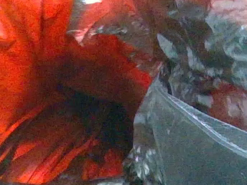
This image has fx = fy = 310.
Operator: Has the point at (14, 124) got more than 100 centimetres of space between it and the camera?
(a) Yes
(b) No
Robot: b
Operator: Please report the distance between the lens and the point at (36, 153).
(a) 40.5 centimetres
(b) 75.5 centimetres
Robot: a
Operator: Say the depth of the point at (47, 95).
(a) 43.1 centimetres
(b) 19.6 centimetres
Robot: a
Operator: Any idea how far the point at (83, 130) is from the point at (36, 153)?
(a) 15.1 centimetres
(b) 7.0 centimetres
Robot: b
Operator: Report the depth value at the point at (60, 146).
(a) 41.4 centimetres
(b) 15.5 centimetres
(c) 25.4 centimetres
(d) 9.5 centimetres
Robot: a
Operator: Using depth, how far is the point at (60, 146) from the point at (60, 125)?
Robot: 3.0 centimetres.
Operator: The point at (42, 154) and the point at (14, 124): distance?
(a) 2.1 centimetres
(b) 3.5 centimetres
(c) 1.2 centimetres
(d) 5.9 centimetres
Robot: d
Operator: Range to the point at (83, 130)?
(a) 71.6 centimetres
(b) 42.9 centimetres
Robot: b
